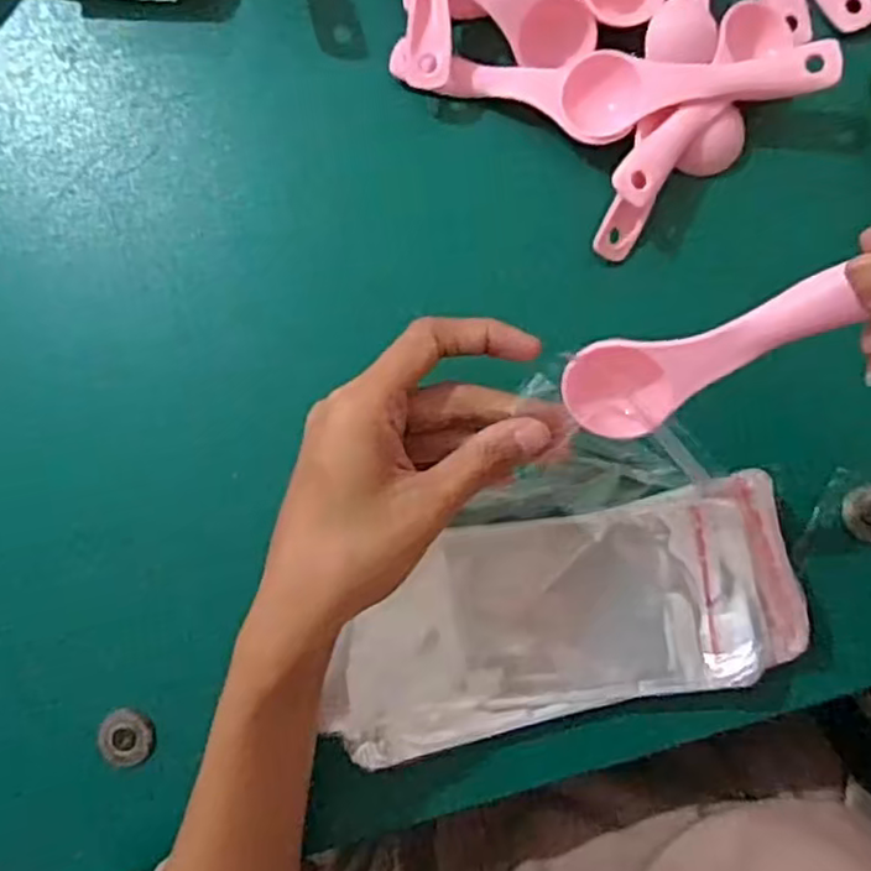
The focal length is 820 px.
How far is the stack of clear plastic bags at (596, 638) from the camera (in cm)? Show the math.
Edges: (321, 706), (804, 595)
Real size parallel to the image plane ≈ 20.8 cm
Size in the image = √((804 − 321)² + (706 − 595)²) = 496 px
Depth = focal length × real size / size in the image = 820 × 20.8 / 496 = 34.4 cm
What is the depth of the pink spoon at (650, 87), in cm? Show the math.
Edges: (562, 113), (839, 44)
Real size parallel to the image plane ≈ 12.4 cm
Size in the image = √((839 − 562)² + (113 − 44)²) = 285 px
Depth = focal length × real size / size in the image = 820 × 12.4 / 285 = 35.7 cm
